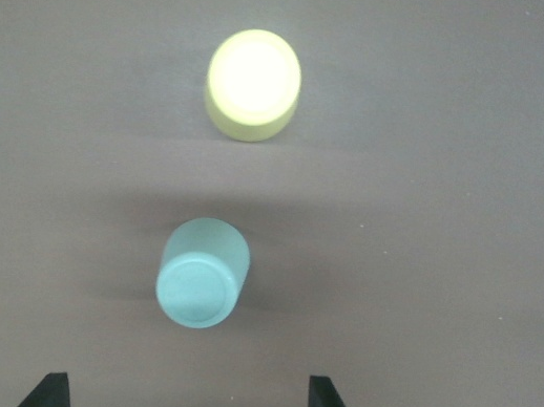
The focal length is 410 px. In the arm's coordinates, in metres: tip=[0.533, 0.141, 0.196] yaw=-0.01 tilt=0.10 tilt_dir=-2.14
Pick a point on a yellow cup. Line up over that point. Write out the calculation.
Yellow cup: pixel (253, 85)
Where the gripper would land: (211, 290)
Gap right in the image ≈ 0.028 m
Gap up in the image ≈ 0.133 m
Image right, in the arm's axes = (cos(yaw), sin(yaw)) = (cos(-0.01), sin(-0.01)) = (1.000, -0.010)
Image up, in the arm's axes = (-sin(yaw), cos(yaw)) = (0.010, 1.000)
Move = gap right × image right + gap up × image up = 0.028 × (1.000, -0.010) + 0.133 × (0.010, 1.000) = (0.029, 0.133) m
New position = tip + move = (0.533, 0.141) + (0.029, 0.133) = (0.562, 0.274) m
Distance to move = √(0.029² + 0.133²) = 0.136 m
Lined up before the move (within 0.02 m)? 0.136 ≥ 0.02, so no
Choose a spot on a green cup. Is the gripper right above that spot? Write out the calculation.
Green cup: pixel (203, 273)
Where the gripper would land: (211, 290)
Gap right in the image ≈ -0.005 m
Gap up in the image ≈ 0.013 m
Image right, in the arm's axes = (cos(yaw), sin(yaw)) = (cos(-0.01), sin(-0.01)) = (1.000, -0.010)
Image up, in the arm's axes = (-sin(yaw), cos(yaw)) = (0.010, 1.000)
Move = gap right × image right + gap up × image up = -0.005 × (1.000, -0.010) + 0.013 × (0.010, 1.000) = (-0.005, 0.013) m
New position = tip + move = (0.533, 0.141) + (-0.005, 0.013) = (0.528, 0.154) m
Distance to move = √((-0.005)² + 0.013²) = 0.014 m
Lined up (within 0.02 m)? 0.014 < 0.02, so yes
